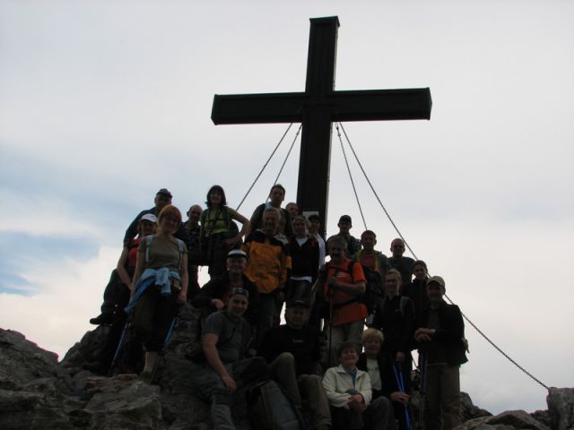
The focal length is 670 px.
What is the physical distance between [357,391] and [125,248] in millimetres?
3108

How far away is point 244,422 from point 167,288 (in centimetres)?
149

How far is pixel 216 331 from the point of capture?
6430mm

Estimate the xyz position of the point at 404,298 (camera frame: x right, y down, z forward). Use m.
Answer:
(1.35, 0.96, 7.69)

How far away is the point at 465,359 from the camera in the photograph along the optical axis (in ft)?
24.0

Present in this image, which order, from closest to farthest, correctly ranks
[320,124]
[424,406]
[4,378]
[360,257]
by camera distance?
[4,378], [424,406], [360,257], [320,124]

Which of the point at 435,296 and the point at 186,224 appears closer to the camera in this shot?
the point at 435,296

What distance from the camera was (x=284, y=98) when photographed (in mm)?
11086

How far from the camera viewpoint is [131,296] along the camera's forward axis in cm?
680

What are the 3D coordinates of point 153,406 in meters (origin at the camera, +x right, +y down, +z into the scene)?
(-1.14, 1.64, 5.73)

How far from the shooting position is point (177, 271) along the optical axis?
6.97 meters

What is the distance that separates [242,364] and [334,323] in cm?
178

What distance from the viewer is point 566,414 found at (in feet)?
23.1

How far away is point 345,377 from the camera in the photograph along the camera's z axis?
675 cm

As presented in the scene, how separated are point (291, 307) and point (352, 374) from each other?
0.91 m

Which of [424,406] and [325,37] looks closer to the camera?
[424,406]

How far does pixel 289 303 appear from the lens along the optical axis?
747 cm

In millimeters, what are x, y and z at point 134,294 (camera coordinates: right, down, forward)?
(-1540, 799, 6758)

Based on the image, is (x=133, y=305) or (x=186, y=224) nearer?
(x=133, y=305)

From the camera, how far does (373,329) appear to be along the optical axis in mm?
7262

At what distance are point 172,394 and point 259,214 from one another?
9.67 ft

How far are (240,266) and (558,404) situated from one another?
3726 mm

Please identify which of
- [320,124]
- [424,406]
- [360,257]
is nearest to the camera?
[424,406]
